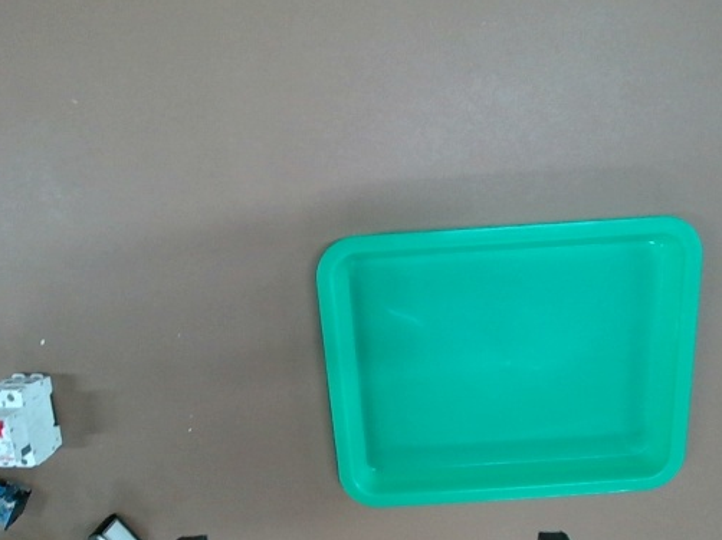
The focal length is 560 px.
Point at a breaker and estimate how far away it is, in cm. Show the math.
Position in the image: (12, 433)
Endpoints: (3, 380), (19, 466)
Size in pixels = √((19 − 3)² + (466 − 380)²) = 87 px
True size ≈ 7.9 cm
Depth = focal length × true size / size in pixels = 560 × 7.9 / 87 = 50.9 cm
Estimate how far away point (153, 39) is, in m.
0.444
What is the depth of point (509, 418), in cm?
54.5
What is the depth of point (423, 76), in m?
0.453
